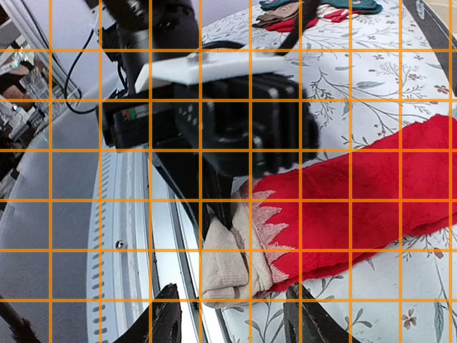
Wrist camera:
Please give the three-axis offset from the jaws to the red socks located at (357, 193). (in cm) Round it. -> right 8cm, up 1cm, forward 6cm
